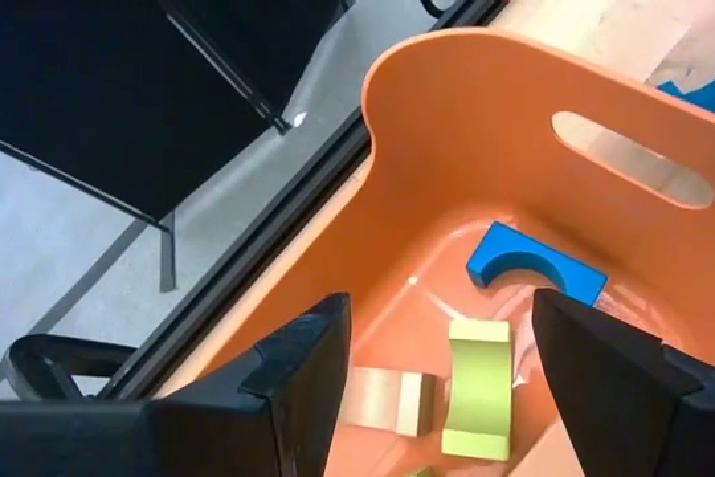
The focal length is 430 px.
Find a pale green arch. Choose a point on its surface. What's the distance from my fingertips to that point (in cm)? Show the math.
Where the fingertips would meet: at (439, 317), depth: about 11.0 cm
Pale green arch: at (481, 391), depth: about 20.1 cm
Ahead = object depth - fingertip depth = 20.1 - 11.0 = 9.1 cm
Right of the fingertips: about 2.8 cm
Down from the fingertips: about 5.1 cm
Total distance = sqrt(ahead^2 + right^2 + down^2) = sqrt(9.1^2 + 2.8^2 + 5.1^2) = 10.8 cm
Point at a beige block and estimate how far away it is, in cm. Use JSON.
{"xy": [388, 398], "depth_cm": 20.9}
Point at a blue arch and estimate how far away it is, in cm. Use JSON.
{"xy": [535, 265], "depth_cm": 21.8}
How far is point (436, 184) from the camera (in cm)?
22.3
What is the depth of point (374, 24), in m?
1.469
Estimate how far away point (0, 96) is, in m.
0.946
